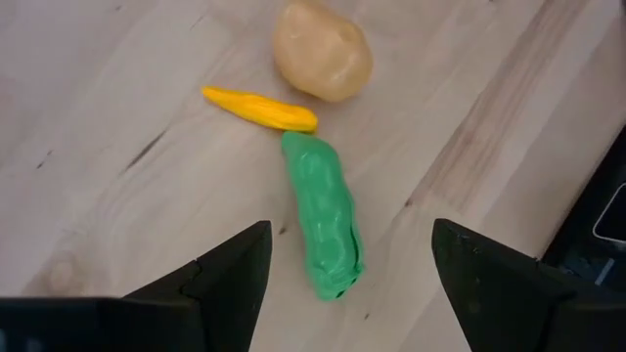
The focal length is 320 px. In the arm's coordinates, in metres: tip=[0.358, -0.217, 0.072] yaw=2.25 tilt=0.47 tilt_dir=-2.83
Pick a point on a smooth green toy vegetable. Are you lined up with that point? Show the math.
Smooth green toy vegetable: pixel (334, 262)
Where the gripper would land: (319, 226)
Gap right in the picture ≈ 0.008 m
Gap up in the picture ≈ -0.018 m
Picture right, in the arm's axes = (cos(yaw), sin(yaw)) = (cos(2.25), sin(2.25)) = (-0.628, 0.778)
Picture up, in the arm's axes = (-sin(yaw), cos(yaw)) = (-0.778, -0.628)
Move = gap right * picture right + gap up * picture up = 0.008 * (-0.628, 0.778) + (-0.018) * (-0.778, -0.628) = (0.009, 0.018) m
New position = tip + move = (0.358, -0.217) + (0.009, 0.018) = (0.367, -0.199) m
Distance to move = sqrt(0.009^2 + 0.018^2) = 0.02012 m
Lined up (within 0.02 m)? 0.02012 >= 0.02, so no
